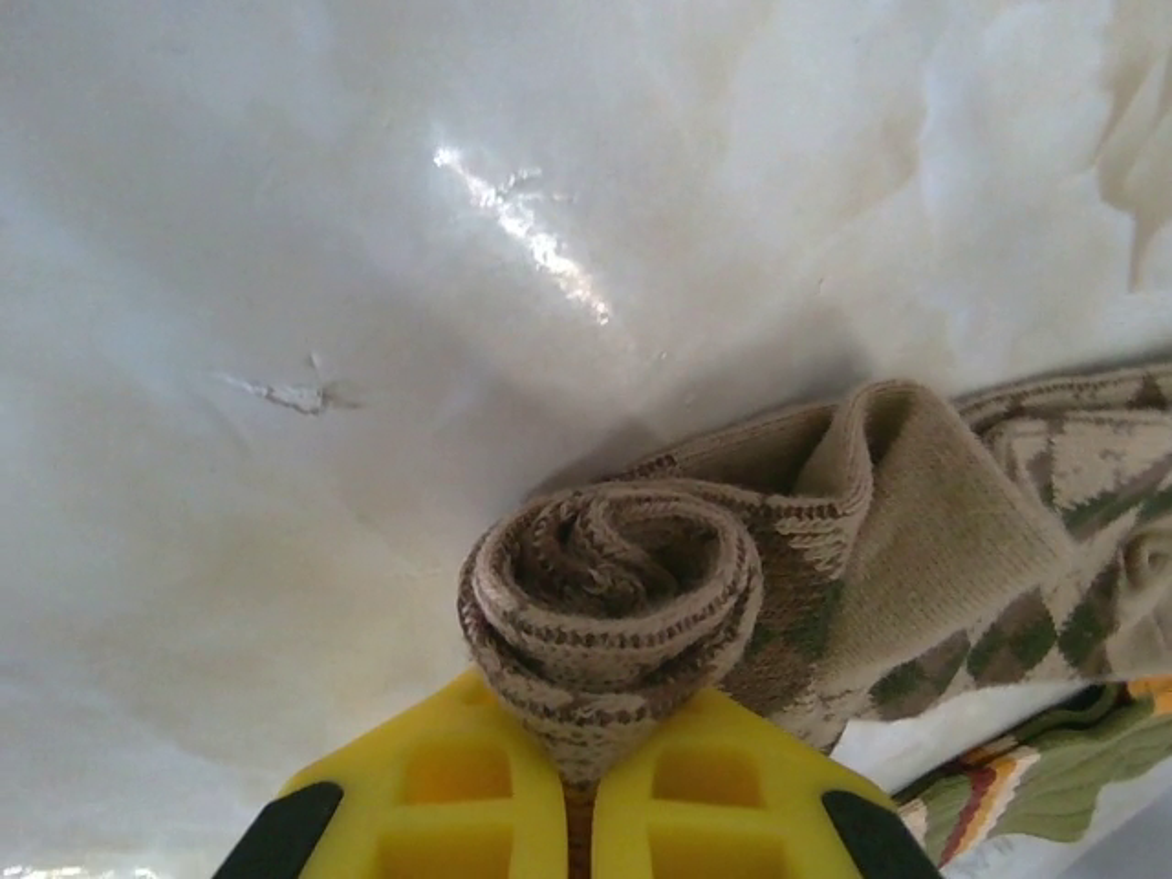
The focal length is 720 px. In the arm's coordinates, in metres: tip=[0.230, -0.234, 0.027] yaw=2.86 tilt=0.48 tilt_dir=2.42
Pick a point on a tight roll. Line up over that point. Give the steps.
Tight roll: at (614, 596)
Where the gripper would land: (531, 617)
Error right in the picture ≈ 0.005 m
Error up in the picture ≈ 0.019 m
Picture right, in the arm's axes = (cos(yaw), sin(yaw)) = (cos(2.86), sin(2.86)) = (-0.961, 0.278)
Picture up, in the arm's axes = (-sin(yaw), cos(yaw)) = (-0.278, -0.961)
Move = error right × picture right + error up × picture up = 0.005 × (-0.961, 0.278) + 0.019 × (-0.278, -0.961) = (-0.010, -0.017) m
New position = tip + move = (0.230, -0.234) + (-0.010, -0.017) = (0.220, -0.251) m
Distance to move = √((-0.010)² + (-0.017)²) = 0.01972 m
Lined up before moving (within 0.02 m)? 0.01972 < 0.02, so yes
